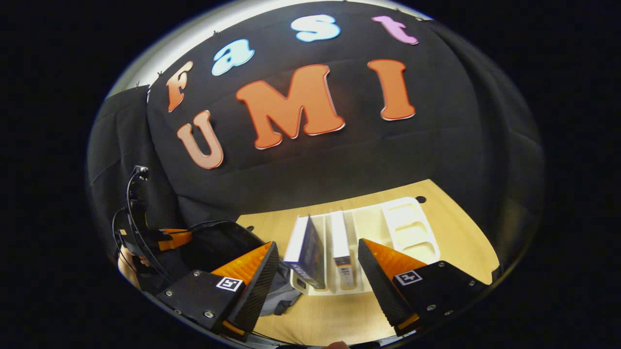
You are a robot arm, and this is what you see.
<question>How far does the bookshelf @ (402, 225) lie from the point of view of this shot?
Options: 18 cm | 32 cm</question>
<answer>32 cm</answer>
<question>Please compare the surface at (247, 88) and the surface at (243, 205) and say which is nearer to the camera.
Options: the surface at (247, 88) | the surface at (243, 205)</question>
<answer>the surface at (247, 88)</answer>
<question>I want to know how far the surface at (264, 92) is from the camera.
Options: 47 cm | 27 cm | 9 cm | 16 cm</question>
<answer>47 cm</answer>
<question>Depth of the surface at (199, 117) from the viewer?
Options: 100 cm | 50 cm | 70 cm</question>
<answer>50 cm</answer>
